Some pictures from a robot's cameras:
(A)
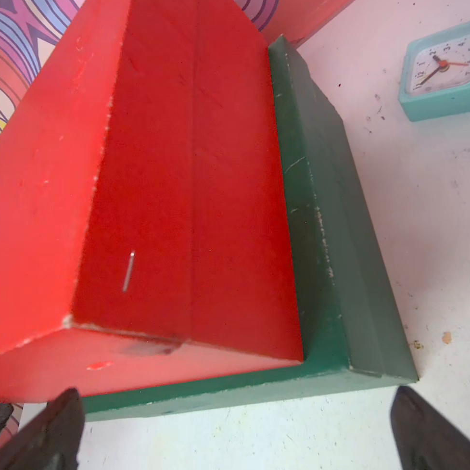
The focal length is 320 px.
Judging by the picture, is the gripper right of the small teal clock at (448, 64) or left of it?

left

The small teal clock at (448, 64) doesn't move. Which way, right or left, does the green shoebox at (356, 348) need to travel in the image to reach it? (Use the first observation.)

right

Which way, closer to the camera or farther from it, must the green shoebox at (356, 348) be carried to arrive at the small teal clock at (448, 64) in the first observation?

farther

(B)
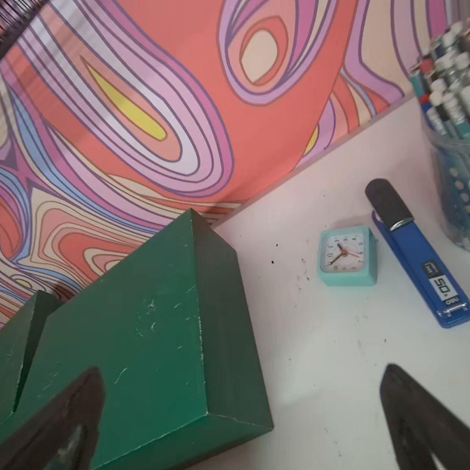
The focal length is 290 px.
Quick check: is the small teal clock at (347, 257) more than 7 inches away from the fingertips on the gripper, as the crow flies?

yep

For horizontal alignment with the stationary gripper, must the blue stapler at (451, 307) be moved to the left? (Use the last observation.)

yep

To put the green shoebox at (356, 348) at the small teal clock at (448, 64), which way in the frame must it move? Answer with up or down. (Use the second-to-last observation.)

up

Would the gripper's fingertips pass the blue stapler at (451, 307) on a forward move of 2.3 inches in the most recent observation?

nope

